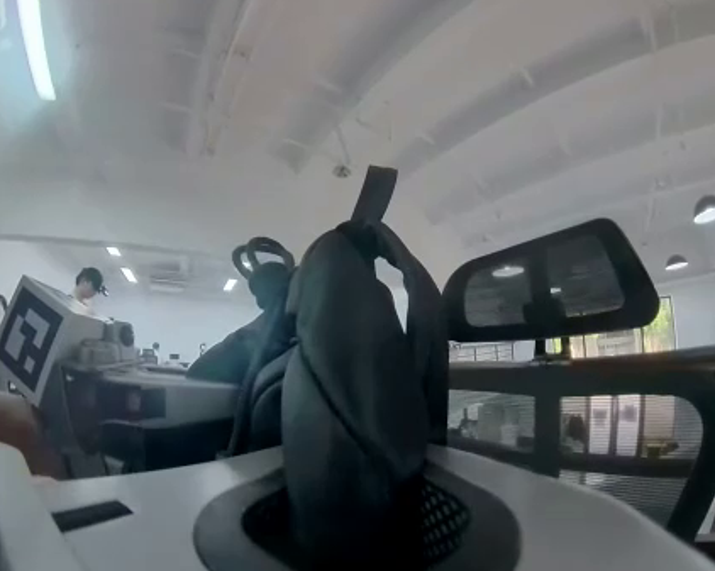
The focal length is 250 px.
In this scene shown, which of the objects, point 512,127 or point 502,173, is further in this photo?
point 502,173

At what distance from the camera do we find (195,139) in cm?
253.9

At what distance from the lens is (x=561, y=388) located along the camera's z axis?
0.305m

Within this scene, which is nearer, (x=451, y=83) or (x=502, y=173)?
(x=451, y=83)

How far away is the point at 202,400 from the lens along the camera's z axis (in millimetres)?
127

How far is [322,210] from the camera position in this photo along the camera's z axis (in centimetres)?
410.8

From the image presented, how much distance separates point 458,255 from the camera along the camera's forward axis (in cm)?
543.5

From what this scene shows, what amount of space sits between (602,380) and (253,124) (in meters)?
3.504

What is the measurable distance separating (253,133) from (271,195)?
1.006 m

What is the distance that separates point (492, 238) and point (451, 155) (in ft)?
7.844

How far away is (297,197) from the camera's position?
12.527 ft

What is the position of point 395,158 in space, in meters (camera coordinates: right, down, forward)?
(0.531, -1.837, 3.509)

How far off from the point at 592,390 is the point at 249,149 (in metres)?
3.749

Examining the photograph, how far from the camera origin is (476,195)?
408.8 centimetres

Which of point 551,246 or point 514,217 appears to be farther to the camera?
point 514,217

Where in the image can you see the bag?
(346, 375)

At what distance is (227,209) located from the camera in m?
3.519

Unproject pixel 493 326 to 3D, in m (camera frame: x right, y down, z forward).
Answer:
(0.251, 0.072, 0.430)
